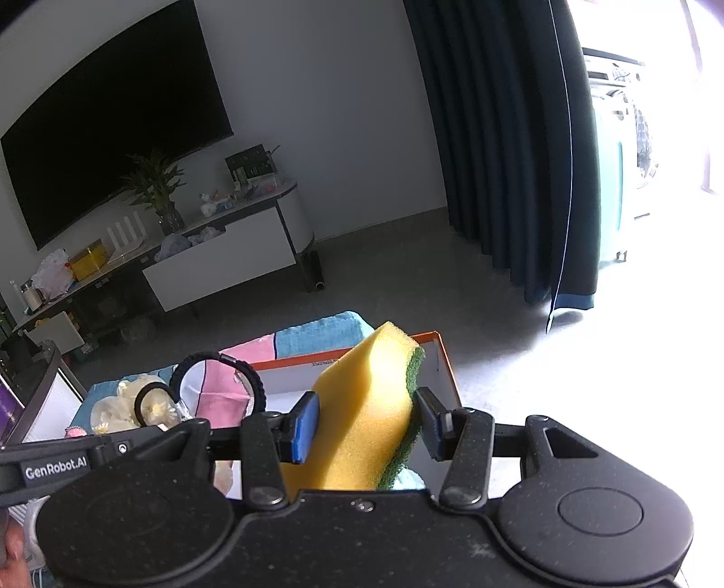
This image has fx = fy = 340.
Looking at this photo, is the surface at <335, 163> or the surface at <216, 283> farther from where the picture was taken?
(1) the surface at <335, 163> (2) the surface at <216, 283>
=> 1
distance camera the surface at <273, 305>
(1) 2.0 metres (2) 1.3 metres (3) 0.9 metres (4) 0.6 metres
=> 2
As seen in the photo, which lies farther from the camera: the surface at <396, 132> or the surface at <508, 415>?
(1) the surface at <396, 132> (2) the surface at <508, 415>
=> 1
